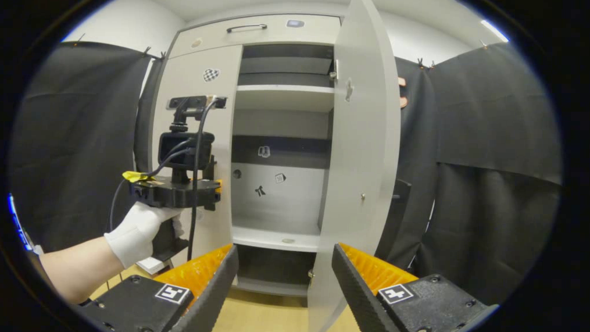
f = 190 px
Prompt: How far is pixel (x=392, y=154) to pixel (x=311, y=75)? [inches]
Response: about 24.2 inches

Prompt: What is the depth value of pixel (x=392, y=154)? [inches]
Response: about 5.7 inches

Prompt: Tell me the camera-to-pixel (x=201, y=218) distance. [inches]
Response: about 16.9 inches

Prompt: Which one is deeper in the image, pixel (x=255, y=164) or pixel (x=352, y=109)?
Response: pixel (x=255, y=164)

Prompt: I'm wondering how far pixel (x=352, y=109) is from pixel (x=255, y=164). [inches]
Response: about 21.4 inches

